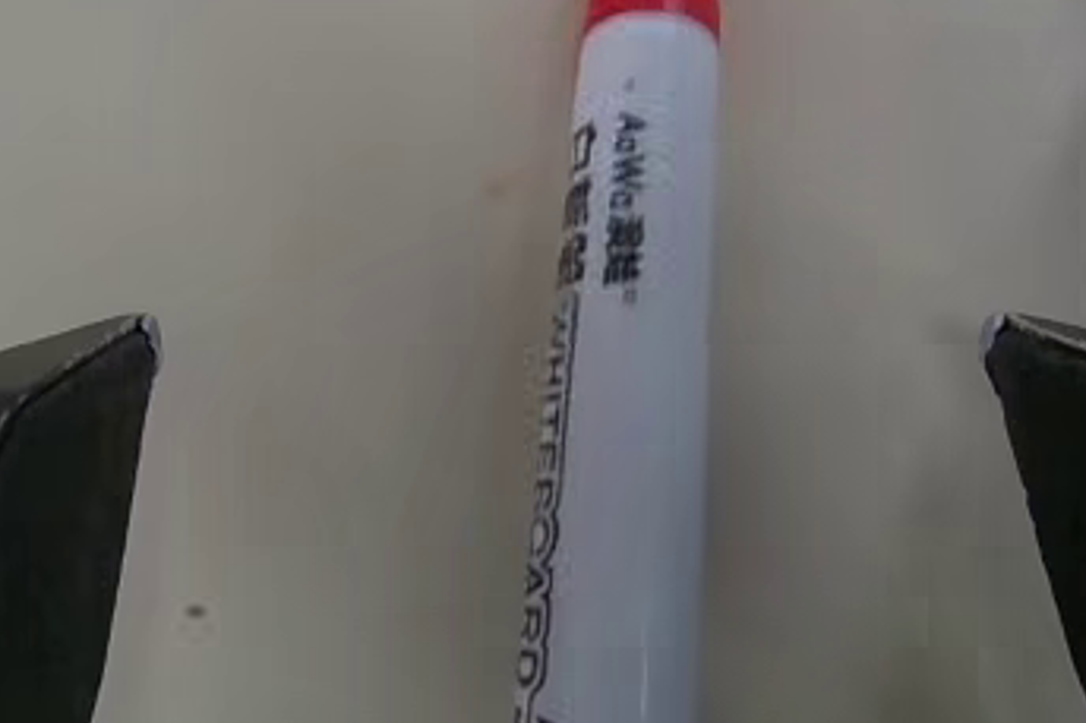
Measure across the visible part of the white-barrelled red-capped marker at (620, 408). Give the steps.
Actual size ≈ 1.4 cm
Edge pixels: (540, 401), (704, 417)
Size in pixels = √((704 - 540)² + (417 - 401)²) = 165 px
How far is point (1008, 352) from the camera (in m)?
0.098
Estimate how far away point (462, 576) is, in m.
0.109
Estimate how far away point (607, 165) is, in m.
0.116
